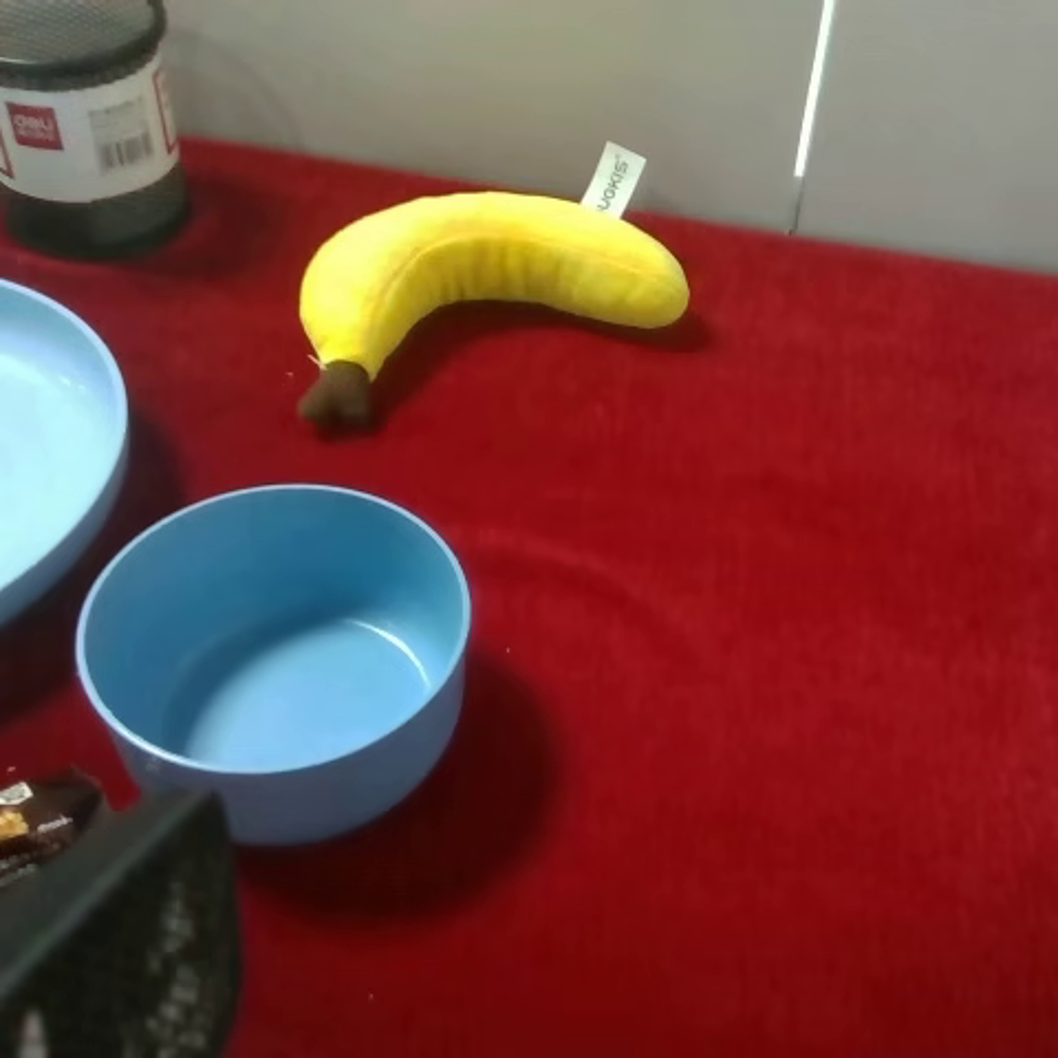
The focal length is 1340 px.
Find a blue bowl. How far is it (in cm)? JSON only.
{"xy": [272, 640], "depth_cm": 46.0}
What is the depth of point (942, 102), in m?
0.63
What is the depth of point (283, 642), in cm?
46.0
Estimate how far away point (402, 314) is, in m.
0.56
